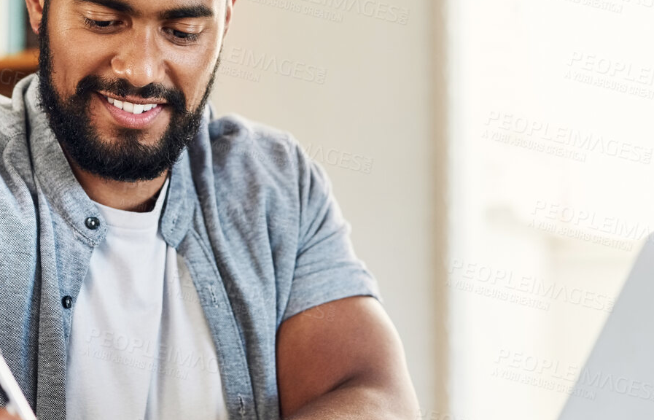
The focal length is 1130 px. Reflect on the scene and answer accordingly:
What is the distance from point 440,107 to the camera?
2.68 m

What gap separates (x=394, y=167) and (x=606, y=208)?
0.49 meters

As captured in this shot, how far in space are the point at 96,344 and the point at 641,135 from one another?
4.91 ft

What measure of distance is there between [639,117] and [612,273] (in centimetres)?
34

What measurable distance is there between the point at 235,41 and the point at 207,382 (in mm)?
1486

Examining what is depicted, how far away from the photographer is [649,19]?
8.23ft

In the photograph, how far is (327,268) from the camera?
1560 millimetres

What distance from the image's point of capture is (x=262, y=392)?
146cm

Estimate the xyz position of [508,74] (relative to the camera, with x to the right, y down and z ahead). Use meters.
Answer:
(0.41, -0.31, 2.66)

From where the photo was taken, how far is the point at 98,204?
4.68ft

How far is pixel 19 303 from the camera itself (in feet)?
4.19

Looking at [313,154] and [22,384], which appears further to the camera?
[313,154]

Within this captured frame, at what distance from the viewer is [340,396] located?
1.35 meters

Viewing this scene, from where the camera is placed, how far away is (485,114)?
267 centimetres

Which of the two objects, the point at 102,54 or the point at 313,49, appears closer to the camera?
the point at 102,54

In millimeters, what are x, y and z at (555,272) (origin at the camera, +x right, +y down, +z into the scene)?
(505, 138, 2579)

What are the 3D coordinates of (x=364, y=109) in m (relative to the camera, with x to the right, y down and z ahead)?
(0.09, -0.24, 2.71)

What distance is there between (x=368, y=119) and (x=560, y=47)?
461 mm

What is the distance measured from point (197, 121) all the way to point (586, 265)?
4.26 feet

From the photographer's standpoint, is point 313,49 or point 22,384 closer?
point 22,384

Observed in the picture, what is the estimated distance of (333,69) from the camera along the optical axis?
8.96ft
